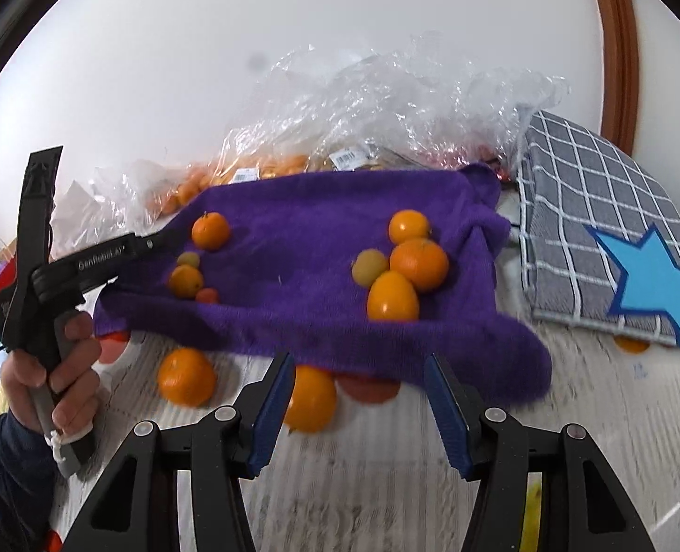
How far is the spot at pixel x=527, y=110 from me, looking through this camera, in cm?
About 22.7 cm from the camera.
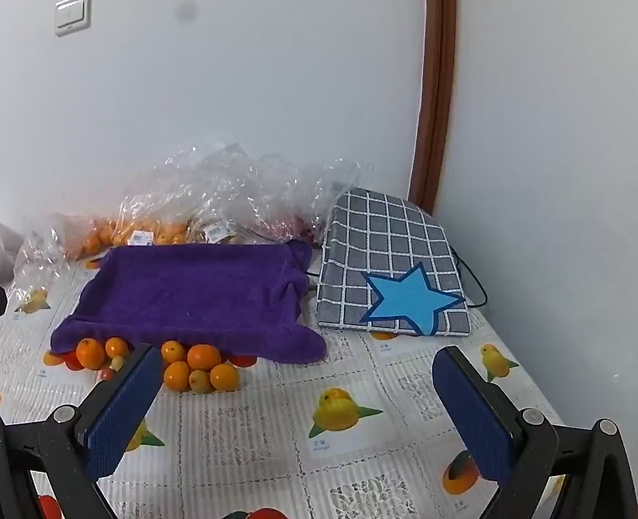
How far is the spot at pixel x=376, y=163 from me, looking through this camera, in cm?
About 73.4 cm from the camera.
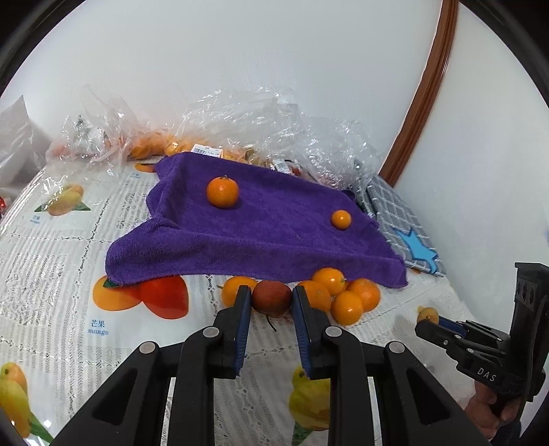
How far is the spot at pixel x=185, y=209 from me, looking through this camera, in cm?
About 23.9 cm from the camera.
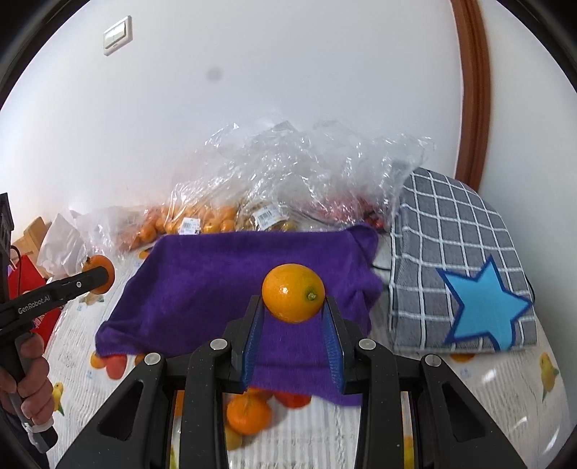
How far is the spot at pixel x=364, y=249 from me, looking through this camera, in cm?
About 31.7 cm from the camera.
